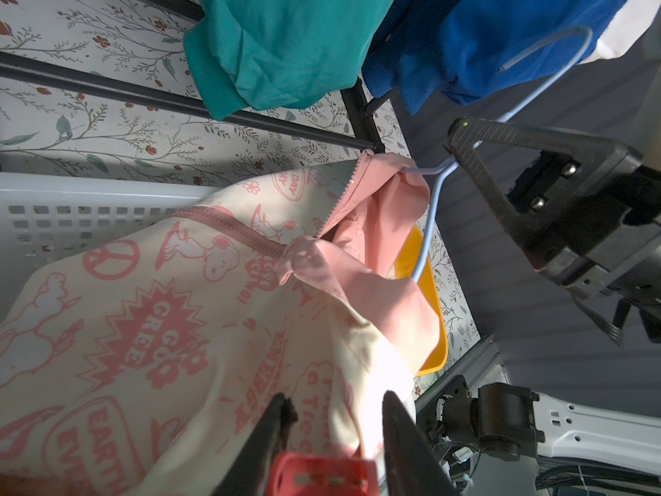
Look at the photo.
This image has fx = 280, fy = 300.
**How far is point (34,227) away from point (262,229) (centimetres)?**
~14.5 centimetres

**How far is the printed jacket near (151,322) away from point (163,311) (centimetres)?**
~0.9 centimetres

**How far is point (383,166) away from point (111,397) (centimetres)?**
~22.8 centimetres

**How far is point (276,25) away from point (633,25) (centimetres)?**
~29.2 centimetres

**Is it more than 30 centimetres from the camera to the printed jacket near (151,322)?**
No.

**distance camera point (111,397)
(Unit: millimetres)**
I'd estimate 142 millimetres.

